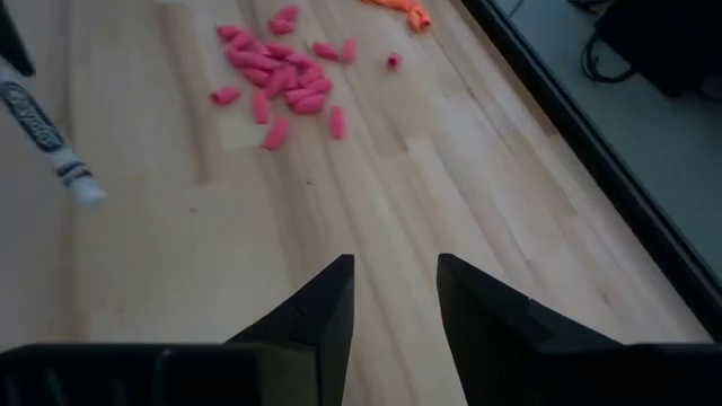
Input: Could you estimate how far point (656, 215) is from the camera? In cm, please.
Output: about 28.8 cm
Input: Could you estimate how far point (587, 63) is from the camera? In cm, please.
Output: about 187.4 cm
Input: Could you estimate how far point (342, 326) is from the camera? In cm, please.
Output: about 8.0 cm
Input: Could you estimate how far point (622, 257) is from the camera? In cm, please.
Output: about 28.3 cm
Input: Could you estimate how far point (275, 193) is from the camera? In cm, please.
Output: about 25.5 cm
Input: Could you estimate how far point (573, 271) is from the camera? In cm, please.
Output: about 26.9 cm
